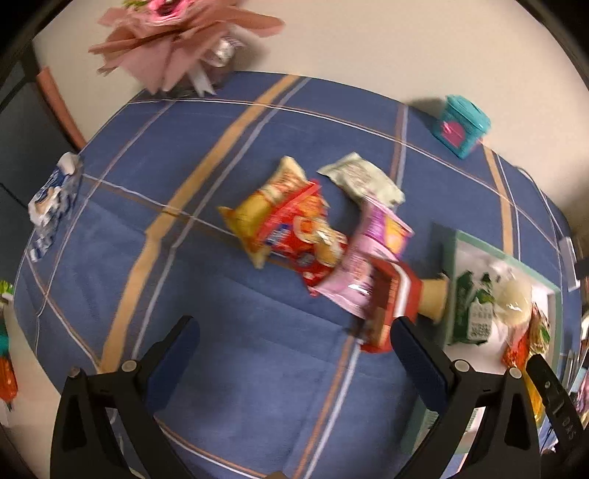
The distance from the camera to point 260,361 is 0.179 meters.
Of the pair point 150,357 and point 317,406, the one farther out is point 317,406.
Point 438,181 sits 0.253 meters from the camera.
